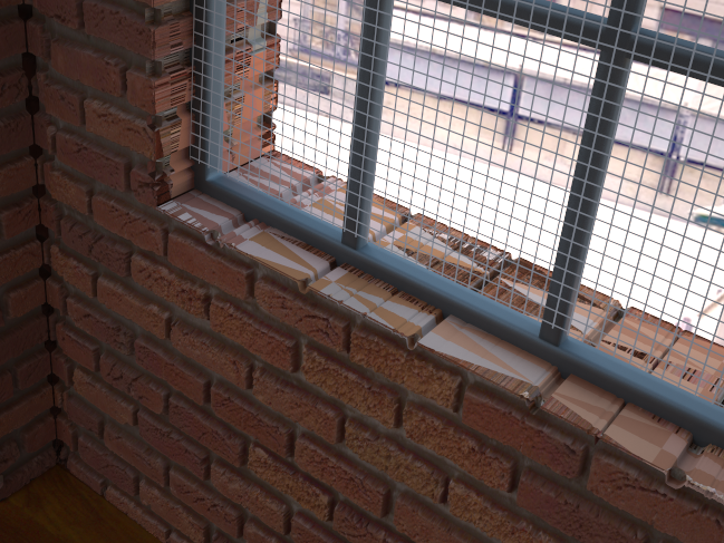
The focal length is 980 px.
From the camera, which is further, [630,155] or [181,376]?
[630,155]

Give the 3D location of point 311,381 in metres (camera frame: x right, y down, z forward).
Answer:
(-0.07, 0.15, 1.38)

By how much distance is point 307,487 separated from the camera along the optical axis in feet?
4.89

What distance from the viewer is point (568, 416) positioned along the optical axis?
1134mm

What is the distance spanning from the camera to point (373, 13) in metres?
1.16

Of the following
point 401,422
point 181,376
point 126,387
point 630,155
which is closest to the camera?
point 401,422

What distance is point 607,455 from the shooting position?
1123 millimetres

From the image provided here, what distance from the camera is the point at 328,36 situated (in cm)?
518

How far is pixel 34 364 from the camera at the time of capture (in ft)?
5.82

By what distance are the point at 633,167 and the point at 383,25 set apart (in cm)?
383

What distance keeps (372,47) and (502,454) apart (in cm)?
52

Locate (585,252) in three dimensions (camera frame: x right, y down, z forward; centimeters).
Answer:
(26, -2, 114)

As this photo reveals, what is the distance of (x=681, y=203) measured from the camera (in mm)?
4738

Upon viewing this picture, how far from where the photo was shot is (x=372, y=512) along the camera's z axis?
56.4 inches

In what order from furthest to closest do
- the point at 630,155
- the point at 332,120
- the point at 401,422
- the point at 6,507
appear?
the point at 332,120 > the point at 630,155 > the point at 6,507 > the point at 401,422

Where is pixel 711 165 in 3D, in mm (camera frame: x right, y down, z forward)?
(1633, -497, 4584)

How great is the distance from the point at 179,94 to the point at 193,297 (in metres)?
0.30

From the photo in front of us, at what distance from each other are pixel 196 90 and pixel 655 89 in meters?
3.57

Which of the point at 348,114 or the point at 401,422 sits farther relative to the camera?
the point at 348,114

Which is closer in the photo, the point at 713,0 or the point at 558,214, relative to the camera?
the point at 713,0

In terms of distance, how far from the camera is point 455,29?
190 inches

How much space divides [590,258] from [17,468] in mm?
3739

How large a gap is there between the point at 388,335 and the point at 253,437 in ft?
1.18
